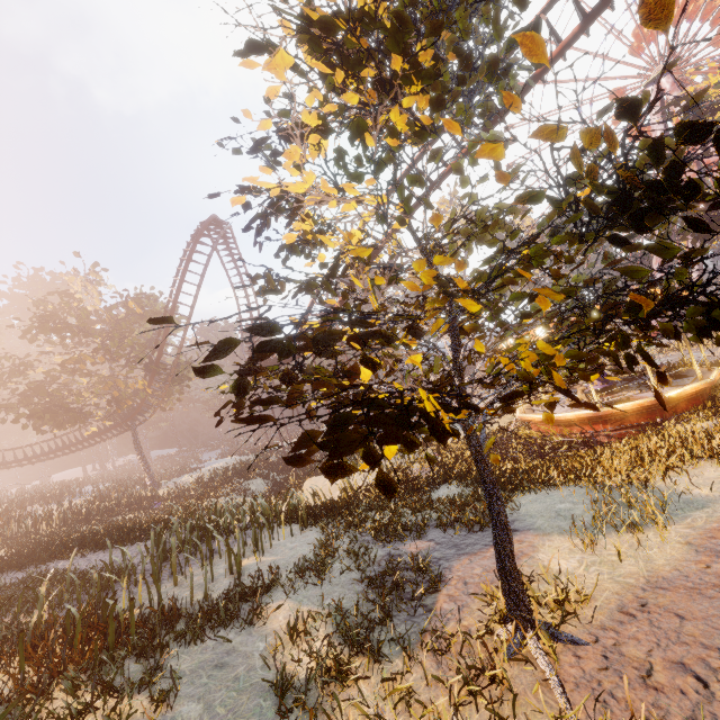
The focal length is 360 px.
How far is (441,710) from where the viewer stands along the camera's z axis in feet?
12.1

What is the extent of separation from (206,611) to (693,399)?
1690cm

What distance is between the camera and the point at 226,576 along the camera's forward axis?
26.2 ft

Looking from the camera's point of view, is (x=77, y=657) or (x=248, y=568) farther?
(x=248, y=568)

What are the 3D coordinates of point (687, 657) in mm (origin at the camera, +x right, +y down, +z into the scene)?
(3309, 3003, 3633)

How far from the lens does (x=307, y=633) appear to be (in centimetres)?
495

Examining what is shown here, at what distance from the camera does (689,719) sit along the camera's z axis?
3094mm

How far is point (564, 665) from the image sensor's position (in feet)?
12.8

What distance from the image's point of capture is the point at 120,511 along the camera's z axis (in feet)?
77.3

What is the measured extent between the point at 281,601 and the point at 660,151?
763 centimetres

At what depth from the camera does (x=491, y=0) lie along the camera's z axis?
10.8ft

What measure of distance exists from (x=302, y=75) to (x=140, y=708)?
716 cm

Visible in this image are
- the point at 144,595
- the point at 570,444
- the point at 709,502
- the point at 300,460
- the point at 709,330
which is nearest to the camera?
the point at 300,460

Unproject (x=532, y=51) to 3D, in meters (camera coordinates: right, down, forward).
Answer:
(0.81, -1.45, 1.69)

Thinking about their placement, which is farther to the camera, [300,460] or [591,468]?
[591,468]

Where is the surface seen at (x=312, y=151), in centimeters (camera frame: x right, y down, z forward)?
(-52, -225, 388)

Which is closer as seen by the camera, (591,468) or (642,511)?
(642,511)

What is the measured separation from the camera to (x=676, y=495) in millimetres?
6559

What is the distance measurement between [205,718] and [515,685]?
343 centimetres

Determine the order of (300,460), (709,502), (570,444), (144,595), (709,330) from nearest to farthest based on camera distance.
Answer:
(300,460) → (709,330) → (709,502) → (144,595) → (570,444)

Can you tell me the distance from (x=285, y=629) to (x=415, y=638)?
2.07 metres

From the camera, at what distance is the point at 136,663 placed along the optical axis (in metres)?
4.94

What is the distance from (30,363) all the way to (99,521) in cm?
1918
